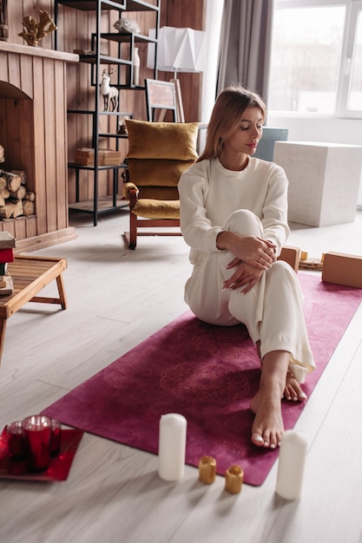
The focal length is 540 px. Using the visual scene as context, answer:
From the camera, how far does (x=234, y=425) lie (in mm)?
1439

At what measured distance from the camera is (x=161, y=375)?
1707 mm

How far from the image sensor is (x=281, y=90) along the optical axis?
18.3 ft

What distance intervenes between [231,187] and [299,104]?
157 inches

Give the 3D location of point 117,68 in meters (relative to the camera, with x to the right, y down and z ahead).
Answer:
(-0.55, -1.75, 4.64)

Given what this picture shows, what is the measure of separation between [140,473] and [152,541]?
0.22 metres

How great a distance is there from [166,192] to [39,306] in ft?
5.13

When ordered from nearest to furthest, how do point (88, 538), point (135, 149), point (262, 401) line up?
point (88, 538), point (262, 401), point (135, 149)

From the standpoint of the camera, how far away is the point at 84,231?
378 centimetres

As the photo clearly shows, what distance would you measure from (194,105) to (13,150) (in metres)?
2.69

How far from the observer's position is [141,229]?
3885mm

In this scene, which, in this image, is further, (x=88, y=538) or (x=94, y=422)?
(x=94, y=422)

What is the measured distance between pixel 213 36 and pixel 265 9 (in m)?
0.55

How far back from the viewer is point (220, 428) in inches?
55.9

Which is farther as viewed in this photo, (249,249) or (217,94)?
(217,94)

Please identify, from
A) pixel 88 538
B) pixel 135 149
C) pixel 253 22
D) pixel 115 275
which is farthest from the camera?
pixel 253 22

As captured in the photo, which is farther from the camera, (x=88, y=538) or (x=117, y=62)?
(x=117, y=62)

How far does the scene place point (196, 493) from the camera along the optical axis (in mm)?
1189

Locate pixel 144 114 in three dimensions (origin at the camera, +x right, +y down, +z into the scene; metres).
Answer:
(-0.36, -1.55, 5.27)

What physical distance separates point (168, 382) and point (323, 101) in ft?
15.0

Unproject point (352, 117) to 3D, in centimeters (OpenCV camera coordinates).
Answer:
(169, -152, 531)

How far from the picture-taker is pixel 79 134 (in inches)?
174

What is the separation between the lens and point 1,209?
2.99 m
